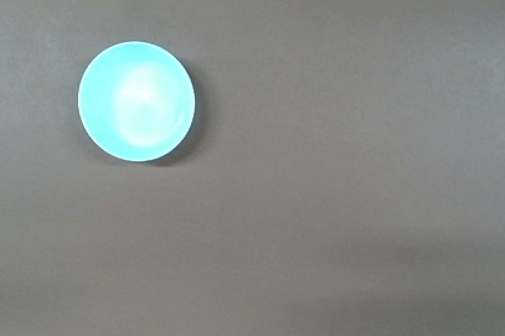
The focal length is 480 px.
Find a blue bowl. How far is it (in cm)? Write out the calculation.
Pixel: (137, 101)
Edge pixels: (136, 42), (136, 161)
Apparent span = 161 - 42 = 119 px
Actual span: about 12.3 cm
Distance from the camera = focal length * actual span / apparent span = 480 * 12.3 / 119 = 49.6 cm
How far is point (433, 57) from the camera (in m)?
0.522
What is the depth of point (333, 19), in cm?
51.8
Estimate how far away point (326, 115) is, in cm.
53.4
